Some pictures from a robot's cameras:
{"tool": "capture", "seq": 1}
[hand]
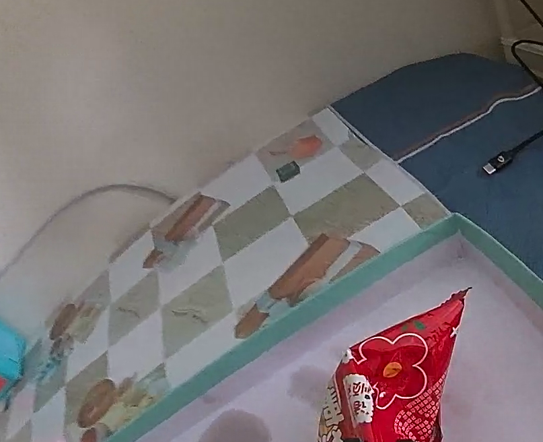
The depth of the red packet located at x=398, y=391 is 12.4 centimeters.
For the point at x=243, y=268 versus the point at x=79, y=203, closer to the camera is the point at x=243, y=268.
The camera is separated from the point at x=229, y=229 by 36.6 centimeters.
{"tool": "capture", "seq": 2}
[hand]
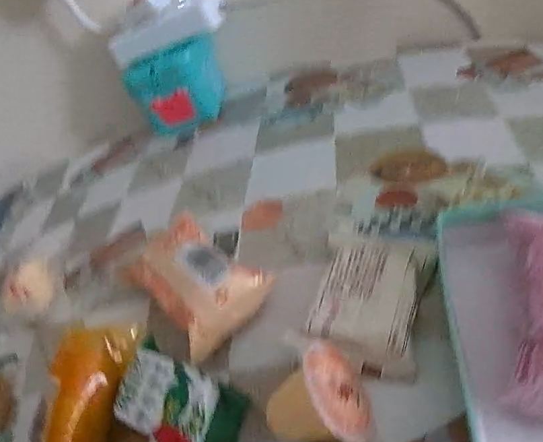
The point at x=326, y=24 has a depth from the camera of 40.9 centimeters.
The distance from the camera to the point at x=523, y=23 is 36.9 centimeters.
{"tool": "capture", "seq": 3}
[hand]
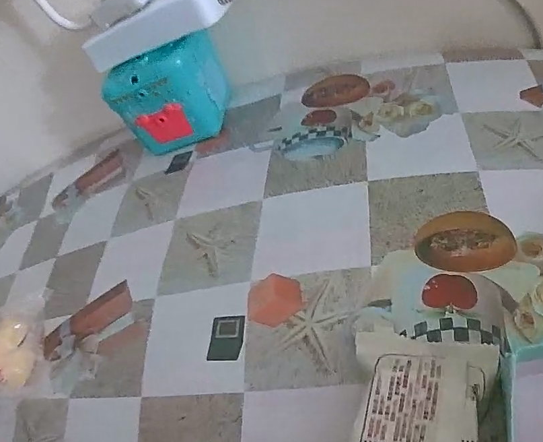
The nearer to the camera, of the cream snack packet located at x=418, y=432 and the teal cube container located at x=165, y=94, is the cream snack packet.
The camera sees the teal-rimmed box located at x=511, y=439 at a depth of 11.0 centimeters.
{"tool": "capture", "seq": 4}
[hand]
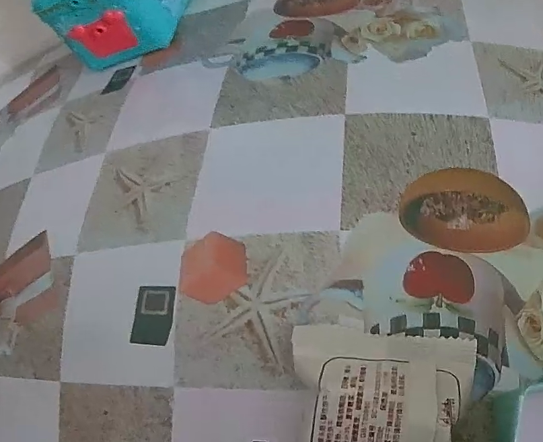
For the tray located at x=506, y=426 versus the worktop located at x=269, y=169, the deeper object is the worktop.
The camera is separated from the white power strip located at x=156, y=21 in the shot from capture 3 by 26.7 centimeters.
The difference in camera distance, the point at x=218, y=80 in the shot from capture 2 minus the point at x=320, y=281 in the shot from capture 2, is 21.7 centimeters.
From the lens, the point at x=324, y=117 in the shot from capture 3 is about 30.6 centimeters away.
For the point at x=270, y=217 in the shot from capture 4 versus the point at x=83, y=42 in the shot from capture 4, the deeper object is the point at x=83, y=42 in the shot from capture 4.
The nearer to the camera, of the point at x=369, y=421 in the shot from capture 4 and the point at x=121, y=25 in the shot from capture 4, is the point at x=369, y=421 in the shot from capture 4.
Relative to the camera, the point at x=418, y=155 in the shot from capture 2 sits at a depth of 28.2 centimeters.
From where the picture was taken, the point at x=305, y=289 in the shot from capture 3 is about 21.4 centimeters away.
